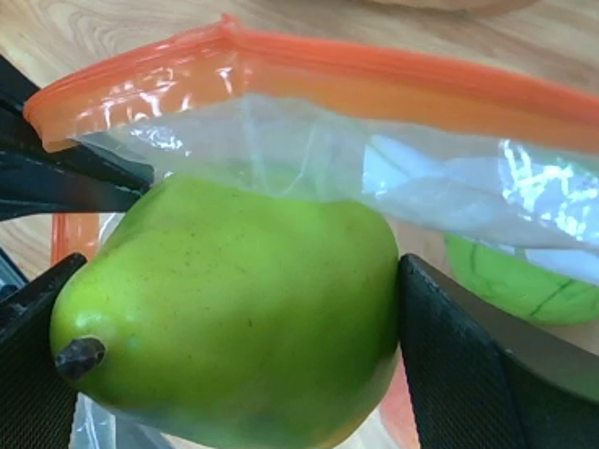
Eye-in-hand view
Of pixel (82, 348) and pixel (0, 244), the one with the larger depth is pixel (0, 244).
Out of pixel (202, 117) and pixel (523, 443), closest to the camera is pixel (523, 443).
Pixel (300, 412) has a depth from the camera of 122 mm.
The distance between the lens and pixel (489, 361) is 95 mm.
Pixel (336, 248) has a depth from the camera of 127 mm.
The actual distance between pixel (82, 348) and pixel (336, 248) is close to 53 mm.
